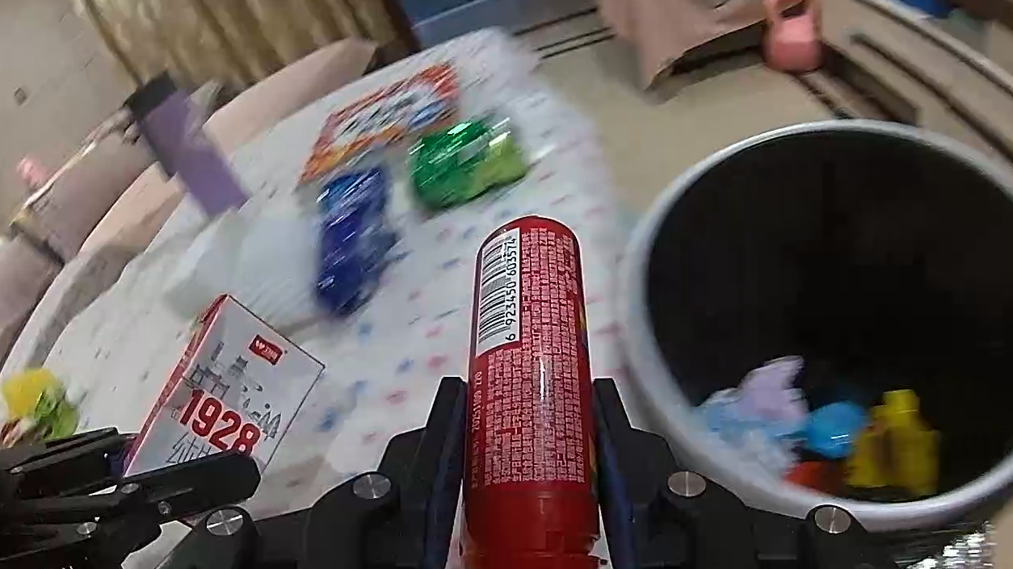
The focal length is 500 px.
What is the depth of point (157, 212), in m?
1.42
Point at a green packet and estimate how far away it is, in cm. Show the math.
Pixel: (468, 166)
Edges: (411, 183), (516, 142)
Span in the image = sqrt((516 - 411)^2 + (183 - 142)^2) = 113 px
Actual span: about 7.8 cm
Depth = focal length * actual span / span in the image = 500 * 7.8 / 113 = 34.5 cm
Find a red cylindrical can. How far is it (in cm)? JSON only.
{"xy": [525, 356], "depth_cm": 10.1}
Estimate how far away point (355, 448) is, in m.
0.22
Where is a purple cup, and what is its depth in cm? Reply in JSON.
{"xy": [190, 146], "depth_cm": 45.9}
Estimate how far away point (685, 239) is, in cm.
23.3
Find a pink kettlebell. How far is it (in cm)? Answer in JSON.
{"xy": [796, 29], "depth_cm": 114.3}
